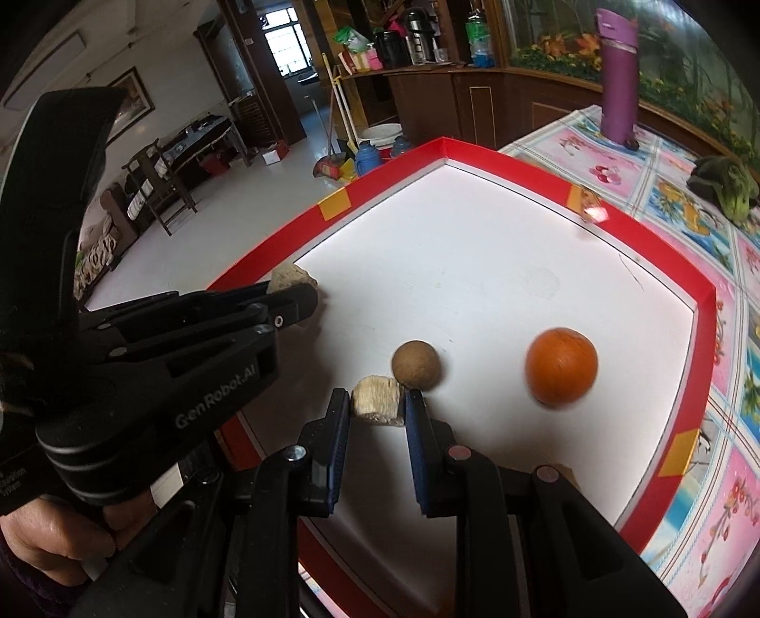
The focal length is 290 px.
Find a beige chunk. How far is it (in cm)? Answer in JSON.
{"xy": [375, 398], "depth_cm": 11.2}
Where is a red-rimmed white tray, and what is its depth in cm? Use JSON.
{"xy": [460, 247], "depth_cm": 17.1}
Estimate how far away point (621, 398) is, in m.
0.101
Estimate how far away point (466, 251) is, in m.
0.169
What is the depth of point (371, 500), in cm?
10.6
